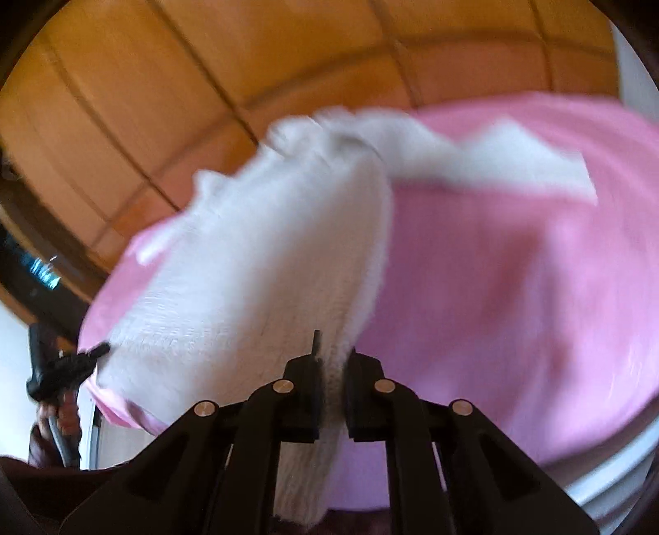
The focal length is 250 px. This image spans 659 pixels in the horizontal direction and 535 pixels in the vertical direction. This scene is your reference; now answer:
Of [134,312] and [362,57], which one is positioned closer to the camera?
[134,312]

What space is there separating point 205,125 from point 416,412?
2.115 feet

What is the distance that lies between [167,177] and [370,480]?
0.775 metres

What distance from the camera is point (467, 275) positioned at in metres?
0.161

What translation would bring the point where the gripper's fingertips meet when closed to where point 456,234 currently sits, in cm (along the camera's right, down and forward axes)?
(10.0, -6.8, 5.1)

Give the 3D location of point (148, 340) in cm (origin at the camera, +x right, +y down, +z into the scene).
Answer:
(-20.8, 7.6, 23.6)

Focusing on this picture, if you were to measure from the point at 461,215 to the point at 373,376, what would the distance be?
16.5 centimetres

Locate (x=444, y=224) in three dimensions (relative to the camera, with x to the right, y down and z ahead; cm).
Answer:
(9.5, -4.2, 19.0)

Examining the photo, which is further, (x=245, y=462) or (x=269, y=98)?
(x=269, y=98)

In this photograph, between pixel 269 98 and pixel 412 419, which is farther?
pixel 269 98

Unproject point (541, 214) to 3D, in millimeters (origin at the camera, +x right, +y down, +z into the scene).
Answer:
(182, -51, 154)

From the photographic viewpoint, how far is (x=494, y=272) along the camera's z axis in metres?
0.154

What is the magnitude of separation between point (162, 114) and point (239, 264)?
0.517m

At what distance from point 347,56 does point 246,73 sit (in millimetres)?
205

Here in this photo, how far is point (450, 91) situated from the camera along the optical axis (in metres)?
0.387

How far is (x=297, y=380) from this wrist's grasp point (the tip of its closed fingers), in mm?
47

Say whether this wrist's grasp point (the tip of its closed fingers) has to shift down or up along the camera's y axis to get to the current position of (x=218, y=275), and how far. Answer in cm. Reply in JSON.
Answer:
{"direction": "up", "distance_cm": 3.6}

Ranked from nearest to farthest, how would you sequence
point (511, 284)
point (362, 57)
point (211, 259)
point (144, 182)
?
point (511, 284) < point (211, 259) < point (362, 57) < point (144, 182)

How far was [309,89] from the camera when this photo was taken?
419 mm

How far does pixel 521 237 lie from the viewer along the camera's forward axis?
155 mm

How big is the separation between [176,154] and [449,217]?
0.653 metres

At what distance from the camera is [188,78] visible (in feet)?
1.190

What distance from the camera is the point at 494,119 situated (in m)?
0.287

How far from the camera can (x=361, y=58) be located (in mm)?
358

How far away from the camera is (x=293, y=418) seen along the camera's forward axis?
0.067 m

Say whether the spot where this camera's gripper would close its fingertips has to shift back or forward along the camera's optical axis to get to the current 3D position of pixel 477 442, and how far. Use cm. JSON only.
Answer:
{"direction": "back", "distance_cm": 8.2}

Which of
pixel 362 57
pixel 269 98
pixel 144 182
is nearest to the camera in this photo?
pixel 362 57
